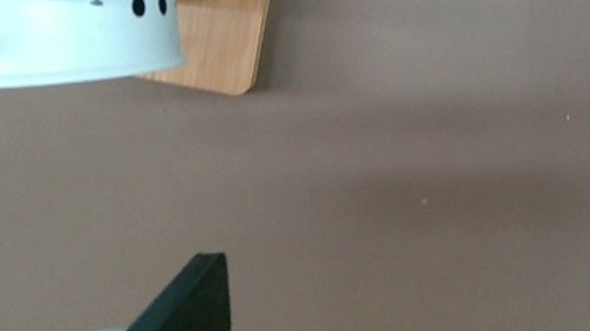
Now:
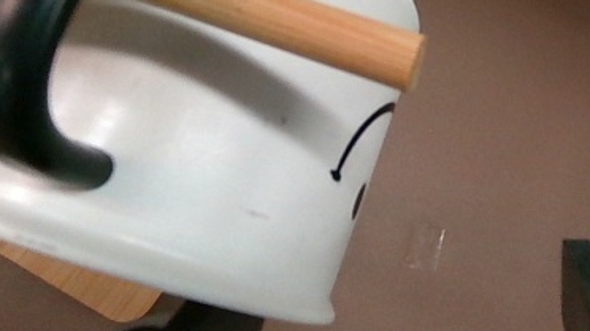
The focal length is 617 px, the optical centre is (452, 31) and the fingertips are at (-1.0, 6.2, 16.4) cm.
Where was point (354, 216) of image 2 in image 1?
[140, 13]
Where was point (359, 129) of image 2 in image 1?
out of view
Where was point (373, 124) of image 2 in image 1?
out of view
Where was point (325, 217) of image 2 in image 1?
[101, 25]
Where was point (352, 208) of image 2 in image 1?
[132, 11]
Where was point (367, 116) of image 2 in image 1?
out of view
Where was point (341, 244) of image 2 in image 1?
[138, 31]
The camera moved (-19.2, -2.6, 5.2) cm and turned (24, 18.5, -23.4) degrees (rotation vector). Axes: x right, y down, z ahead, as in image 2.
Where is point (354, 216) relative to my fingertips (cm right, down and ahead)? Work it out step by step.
Same point in image 1: (140, 13)
Lens distortion: small
Without the rotation = (140, 13) rotated by (-24, -18.5, 23.4) degrees = (-200, 92)
Shift in x = -200 − 354 = -554 px
Pixels from centre = -200 − 452 = -652 px
Depth = (focal length × move right − pixels from centre × move ahead) / shift = (617 × (-19.2) − (-652) × 5.2) / (-554) = (-11846.4 − (-3390.4)) / (-554) = -8456 / (-554) = 15.3 cm
Right of the camera = (x − centre x) × depth / focal length = (354 − 452) × 15.3 / 617 = -2.4 cm
Down from the camera = (y − centre y) × depth / focal length = (216 − 31) × 15.3 / 617 = 4.6 cm
From the fingertips = (right, down, depth) − fingertips = (-2.4, 4.6, 15.3) − (-1.0, 6.2, 16.4) = (-1.4, -1.6, -1.1) cm
If I closed now, would that point be between the fingertips? maybe
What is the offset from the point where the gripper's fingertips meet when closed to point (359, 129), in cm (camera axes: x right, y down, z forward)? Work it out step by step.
Same point in image 1: out of view, so can't triangulate
Estimated depth ≈ 14.5 cm
Right of the camera = (x − centre x) × depth / focal length = (359 − 452) × 14.5 / 617 = -2.2 cm
Down from the camera = (y − centre y) × depth / focal length = (129 − 31) × 14.5 / 617 = 2.3 cm
From the fingertips = (right, down, depth) − fingertips = (-2.2, 2.3, 14.5) − (-1.0, 6.2, 16.4) = (-1.2, -3.9, -1.9) cm
If I closed now, would that point be between the fingertips? no
